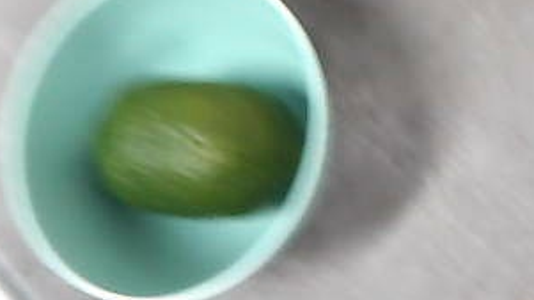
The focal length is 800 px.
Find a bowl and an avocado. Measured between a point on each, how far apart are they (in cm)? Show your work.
Bowl: pixel (165, 16), depth ≈ 30.3 cm
Avocado: pixel (185, 148), depth ≈ 26.6 cm
Difference across the image ≈ 5.1 cm
Depth difference = 30.3 - 26.6 = 3.7 cm
Straight-line distance = sqrt(difference across the image^2 + depth difference^2) = sqrt(5.1^2 + 3.7^2) = 6.3 cm
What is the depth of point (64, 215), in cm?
28.9
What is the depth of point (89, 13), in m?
0.290
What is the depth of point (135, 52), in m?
0.312
